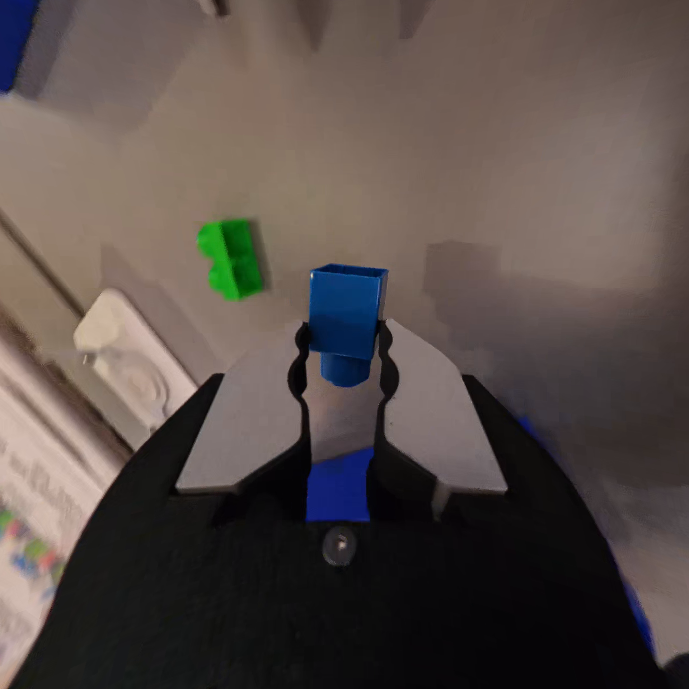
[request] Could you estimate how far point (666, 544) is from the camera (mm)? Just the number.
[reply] 251
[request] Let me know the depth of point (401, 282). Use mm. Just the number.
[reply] 232
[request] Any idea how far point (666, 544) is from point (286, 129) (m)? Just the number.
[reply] 0.464
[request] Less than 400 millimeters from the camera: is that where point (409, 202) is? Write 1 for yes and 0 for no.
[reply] 1
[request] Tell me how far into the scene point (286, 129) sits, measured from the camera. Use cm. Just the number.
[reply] 21.3
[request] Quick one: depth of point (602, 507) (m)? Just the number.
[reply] 0.257
